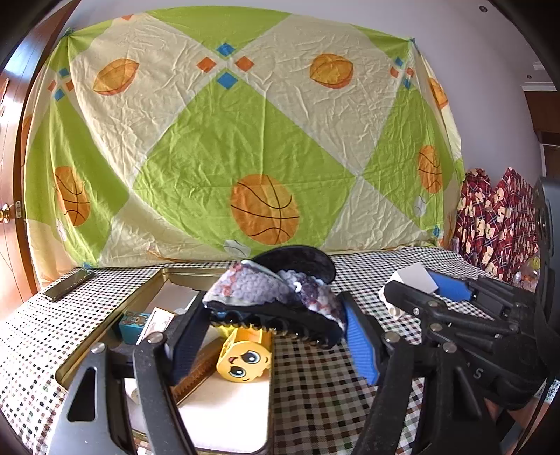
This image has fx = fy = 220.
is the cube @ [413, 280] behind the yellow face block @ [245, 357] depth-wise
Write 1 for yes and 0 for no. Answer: 0
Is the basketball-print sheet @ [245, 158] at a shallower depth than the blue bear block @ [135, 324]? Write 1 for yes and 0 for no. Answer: 0
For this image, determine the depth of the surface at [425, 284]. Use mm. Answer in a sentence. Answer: It's about 141 millimetres away.
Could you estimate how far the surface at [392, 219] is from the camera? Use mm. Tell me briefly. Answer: Depth: 542 millimetres.
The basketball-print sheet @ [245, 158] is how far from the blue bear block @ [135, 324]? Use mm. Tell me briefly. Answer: Around 374 millimetres, point to point.
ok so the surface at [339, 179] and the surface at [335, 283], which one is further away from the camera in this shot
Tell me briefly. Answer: Farther: the surface at [339, 179]
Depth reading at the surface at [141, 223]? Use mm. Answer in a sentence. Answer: Its depth is about 438 millimetres.
